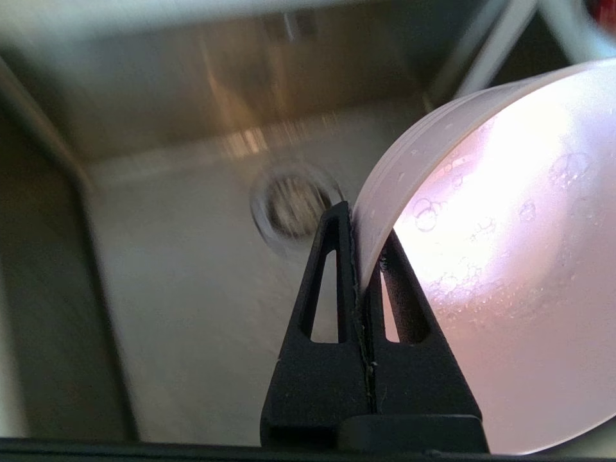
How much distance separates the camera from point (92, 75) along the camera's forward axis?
1.224ft

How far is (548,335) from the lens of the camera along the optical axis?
0.590 feet

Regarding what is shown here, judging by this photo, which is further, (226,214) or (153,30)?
(226,214)

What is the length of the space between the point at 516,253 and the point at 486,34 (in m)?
0.402

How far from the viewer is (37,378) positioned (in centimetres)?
25.2

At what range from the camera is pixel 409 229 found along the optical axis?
0.170m

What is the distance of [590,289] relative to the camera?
0.580 feet

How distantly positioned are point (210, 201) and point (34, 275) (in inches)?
9.38

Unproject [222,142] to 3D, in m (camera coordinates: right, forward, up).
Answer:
(-0.108, 0.534, 0.112)

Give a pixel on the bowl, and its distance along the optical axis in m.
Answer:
(541,257), 0.184 m

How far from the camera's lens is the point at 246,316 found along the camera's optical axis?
0.476m

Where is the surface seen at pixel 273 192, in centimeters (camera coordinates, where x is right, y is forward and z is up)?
(-4.4, 53.5, 4.9)

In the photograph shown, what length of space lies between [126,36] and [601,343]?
0.390 meters

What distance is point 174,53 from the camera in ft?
1.263

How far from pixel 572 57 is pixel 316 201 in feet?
1.010

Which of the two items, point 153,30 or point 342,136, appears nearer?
point 153,30

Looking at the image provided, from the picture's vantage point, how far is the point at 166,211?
503mm

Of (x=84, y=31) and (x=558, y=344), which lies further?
(x=84, y=31)
